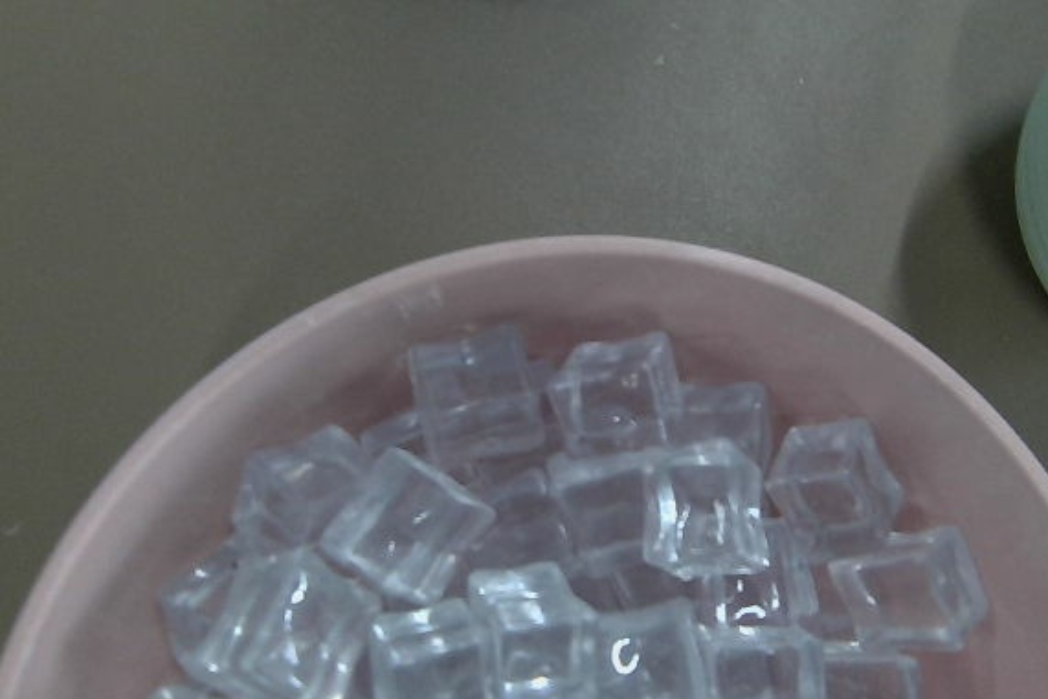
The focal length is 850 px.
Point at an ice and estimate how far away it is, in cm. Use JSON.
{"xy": [401, 532], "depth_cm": 16.7}
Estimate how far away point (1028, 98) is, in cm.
28.1
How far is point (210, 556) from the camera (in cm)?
17.0
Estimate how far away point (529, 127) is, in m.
0.256
